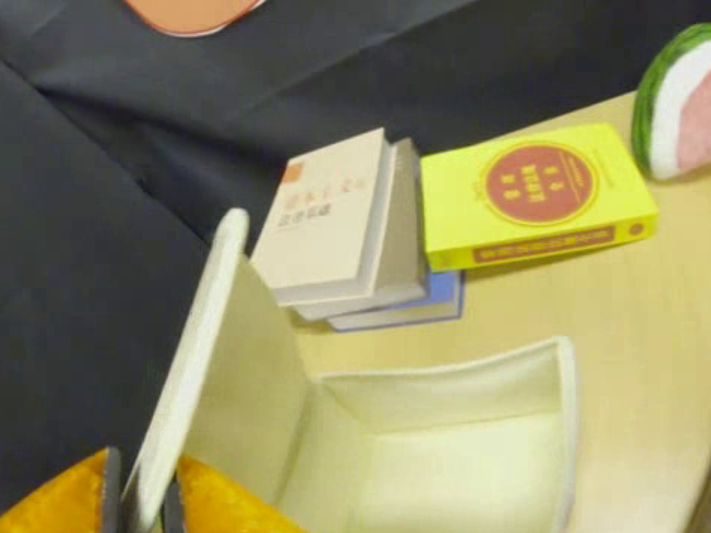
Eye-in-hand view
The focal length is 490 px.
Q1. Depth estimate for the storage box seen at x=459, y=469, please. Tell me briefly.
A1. I'd estimate 0.399 m.

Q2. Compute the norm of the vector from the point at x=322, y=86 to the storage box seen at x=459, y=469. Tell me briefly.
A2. Roughly 0.699 m.

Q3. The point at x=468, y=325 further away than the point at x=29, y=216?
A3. No

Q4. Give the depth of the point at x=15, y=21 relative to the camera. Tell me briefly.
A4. Somewhere near 0.648 m.

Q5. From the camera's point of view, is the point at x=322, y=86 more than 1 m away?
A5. No

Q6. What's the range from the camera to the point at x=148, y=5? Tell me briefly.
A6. Maybe 0.678 m.

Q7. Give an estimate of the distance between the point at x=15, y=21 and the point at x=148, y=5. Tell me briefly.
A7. ~0.288 m

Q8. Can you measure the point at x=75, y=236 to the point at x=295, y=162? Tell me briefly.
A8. 0.474 m

